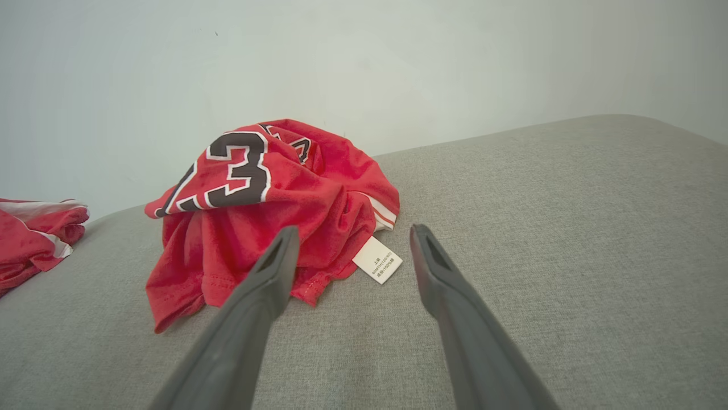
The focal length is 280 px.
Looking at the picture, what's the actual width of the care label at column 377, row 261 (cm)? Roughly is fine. Something like 3 centimetres.
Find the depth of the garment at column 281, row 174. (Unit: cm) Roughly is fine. Estimated at 20 centimetres.
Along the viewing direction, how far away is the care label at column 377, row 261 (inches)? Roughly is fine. Somewhere near 9 inches.
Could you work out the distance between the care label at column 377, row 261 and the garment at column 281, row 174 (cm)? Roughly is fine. Estimated: 10 centimetres.
